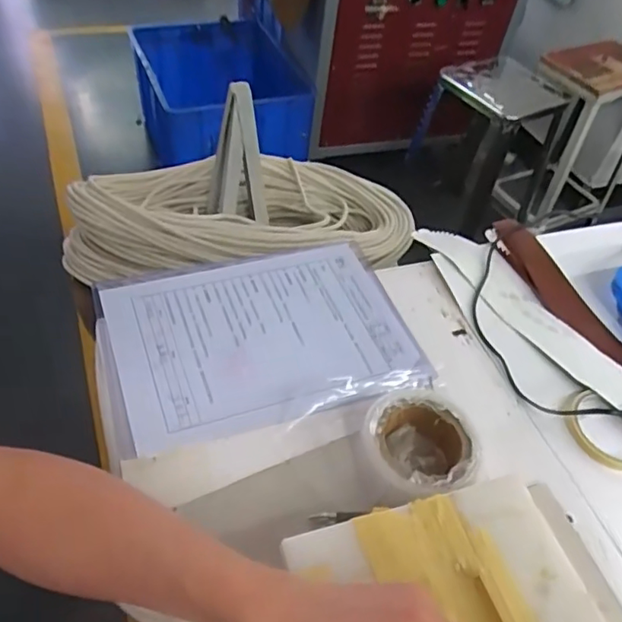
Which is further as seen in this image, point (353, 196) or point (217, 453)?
point (353, 196)

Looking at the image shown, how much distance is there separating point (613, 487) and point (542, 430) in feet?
0.25

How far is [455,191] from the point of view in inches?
74.28

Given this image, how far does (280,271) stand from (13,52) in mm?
2343

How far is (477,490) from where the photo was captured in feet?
1.43

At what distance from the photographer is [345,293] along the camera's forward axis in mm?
640

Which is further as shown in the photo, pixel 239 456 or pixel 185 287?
pixel 185 287

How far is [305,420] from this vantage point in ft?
1.72

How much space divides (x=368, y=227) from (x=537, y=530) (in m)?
0.74

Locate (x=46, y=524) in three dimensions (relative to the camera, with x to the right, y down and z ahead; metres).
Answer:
(-0.168, 0.135, 0.359)

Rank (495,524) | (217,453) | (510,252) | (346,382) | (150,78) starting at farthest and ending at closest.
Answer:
(150,78) > (510,252) > (346,382) > (217,453) > (495,524)

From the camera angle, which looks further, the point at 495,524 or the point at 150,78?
the point at 150,78

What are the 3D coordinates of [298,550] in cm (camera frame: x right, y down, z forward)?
(-0.9, 16.7, 39.5)

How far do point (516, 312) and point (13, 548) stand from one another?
0.53m

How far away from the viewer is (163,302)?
0.59 metres

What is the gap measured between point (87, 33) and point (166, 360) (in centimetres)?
178.3

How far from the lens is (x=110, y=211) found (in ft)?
2.98

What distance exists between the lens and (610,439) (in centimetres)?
54.2

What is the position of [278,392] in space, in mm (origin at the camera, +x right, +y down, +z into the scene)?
(-31, 78, 538)

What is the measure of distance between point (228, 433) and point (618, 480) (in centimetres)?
36.2

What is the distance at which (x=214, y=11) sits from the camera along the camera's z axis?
2057 mm

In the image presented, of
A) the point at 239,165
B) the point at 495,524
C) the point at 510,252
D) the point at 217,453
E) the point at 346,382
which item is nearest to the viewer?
the point at 495,524

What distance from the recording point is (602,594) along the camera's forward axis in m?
0.46
